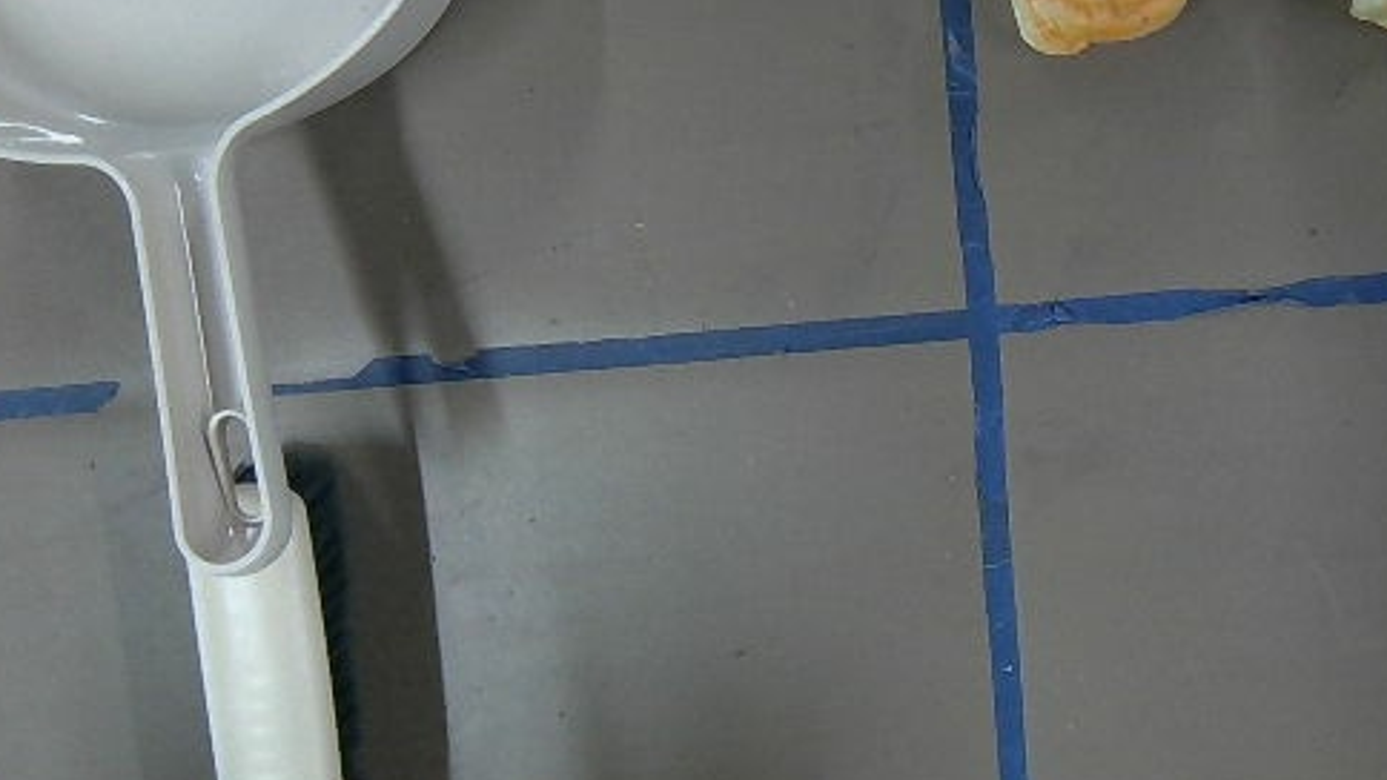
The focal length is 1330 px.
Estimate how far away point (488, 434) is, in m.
0.464
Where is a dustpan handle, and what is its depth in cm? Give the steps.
Location: (184, 207)
Edge pixels: (168, 157), (243, 572)
Size in the image = √((243 − 168)² + (572 − 157)²) = 422 px
True size ≈ 12.5 cm
Distance from the camera = focal length × true size / size in the image = 1330 × 12.5 / 422 = 39.4 cm
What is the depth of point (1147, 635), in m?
0.464
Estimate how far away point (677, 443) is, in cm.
46.2
